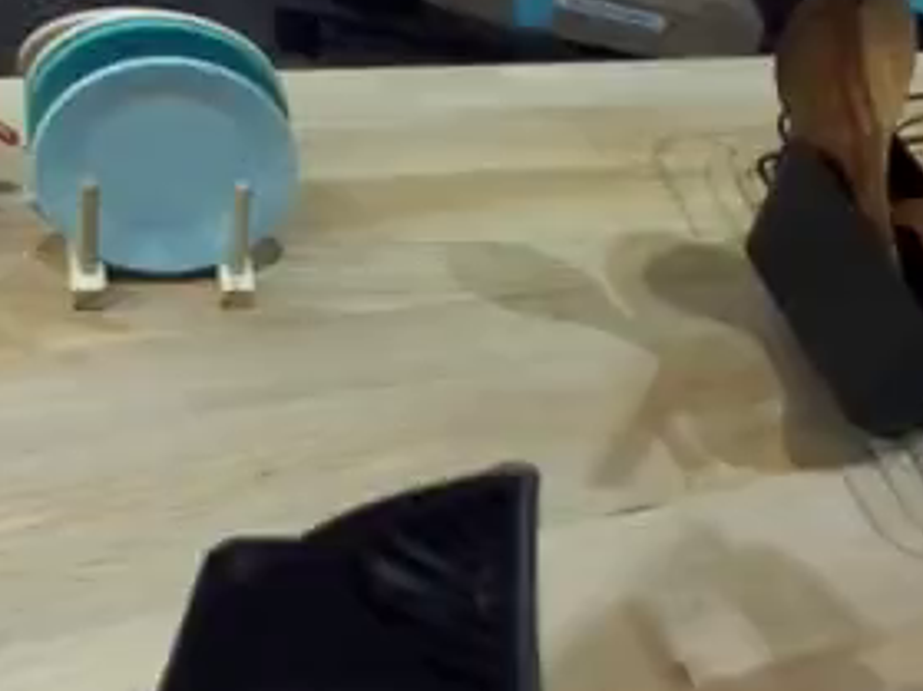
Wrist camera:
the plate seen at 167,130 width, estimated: 110 mm
